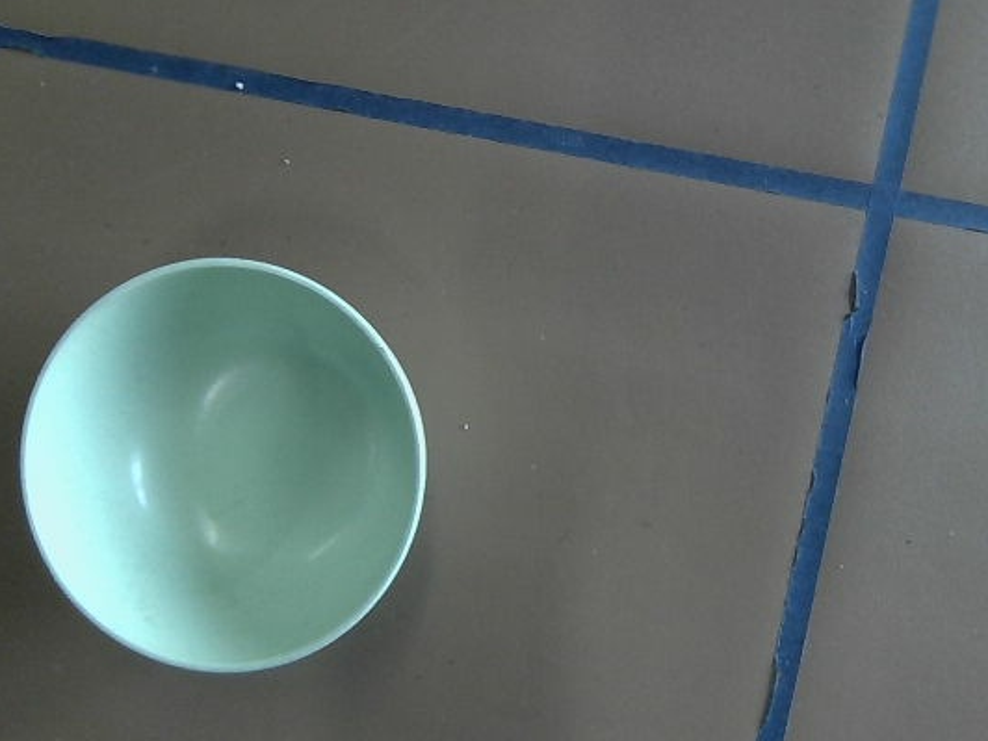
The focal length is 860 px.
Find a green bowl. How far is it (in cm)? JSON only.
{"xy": [227, 457], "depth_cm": 32.0}
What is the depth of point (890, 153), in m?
0.32
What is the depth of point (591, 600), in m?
0.33
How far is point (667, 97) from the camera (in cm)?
32.3
